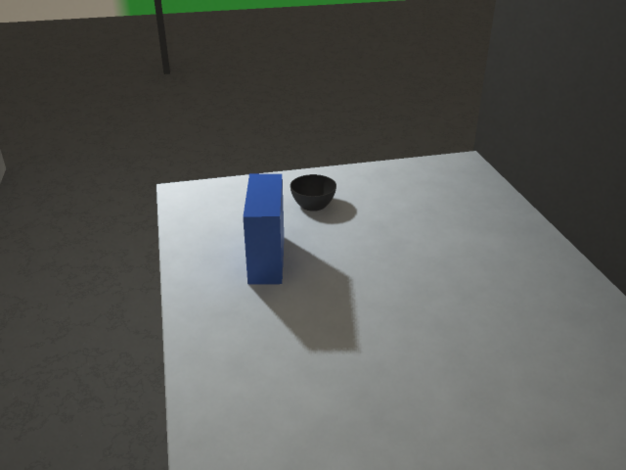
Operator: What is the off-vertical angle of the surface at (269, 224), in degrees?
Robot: 0°
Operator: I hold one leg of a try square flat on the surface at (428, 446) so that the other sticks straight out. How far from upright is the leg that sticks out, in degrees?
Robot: 0°
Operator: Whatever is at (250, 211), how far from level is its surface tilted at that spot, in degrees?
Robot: 1°
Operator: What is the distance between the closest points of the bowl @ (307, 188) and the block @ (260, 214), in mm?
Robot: 80 millimetres
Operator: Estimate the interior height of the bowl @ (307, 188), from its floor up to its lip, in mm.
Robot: 38 millimetres
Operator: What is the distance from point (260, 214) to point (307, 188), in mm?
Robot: 300 millimetres
